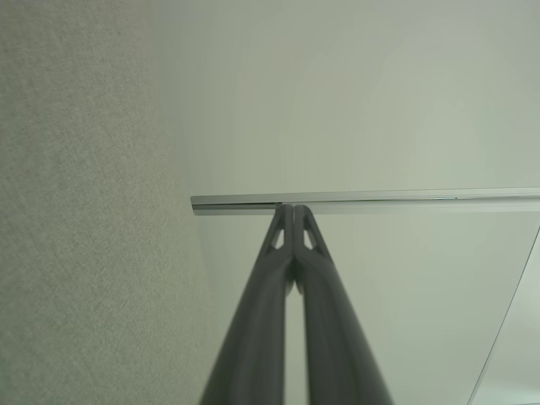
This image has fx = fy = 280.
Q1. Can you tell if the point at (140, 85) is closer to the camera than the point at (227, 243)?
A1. yes

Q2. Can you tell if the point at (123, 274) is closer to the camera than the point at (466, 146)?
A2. yes

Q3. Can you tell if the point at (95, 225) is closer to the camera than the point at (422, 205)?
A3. yes

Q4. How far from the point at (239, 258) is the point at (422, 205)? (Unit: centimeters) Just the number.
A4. 53.7

